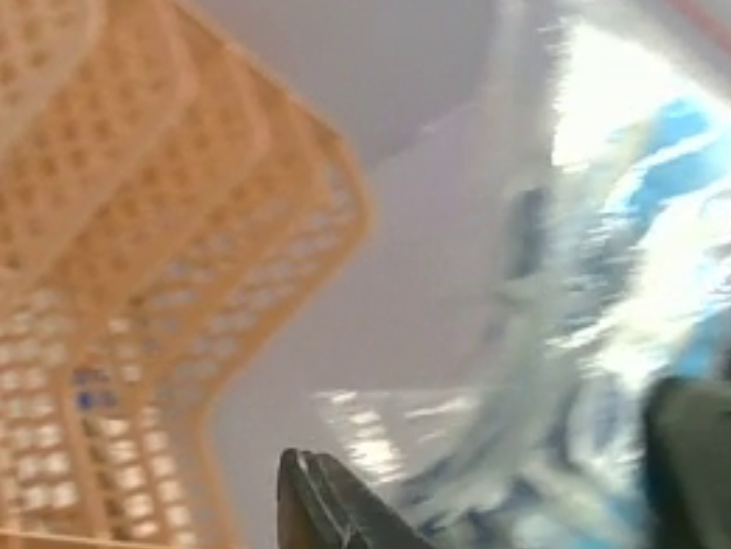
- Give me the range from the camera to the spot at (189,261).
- Somewhere near 83.0cm.
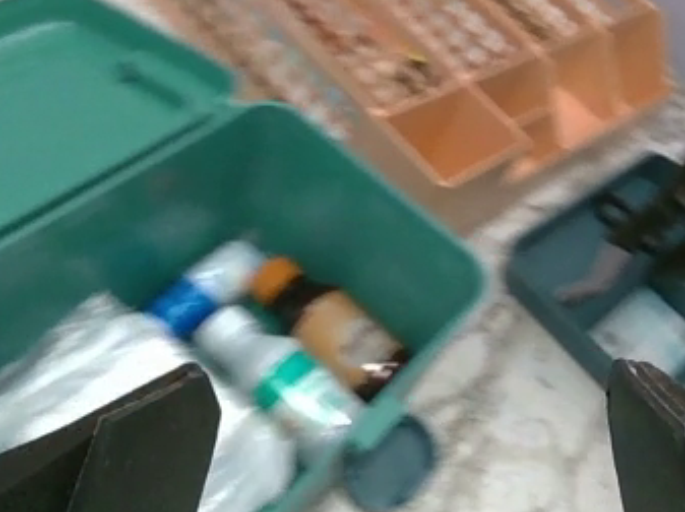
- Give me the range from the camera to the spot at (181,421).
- Somewhere near 13.3cm.
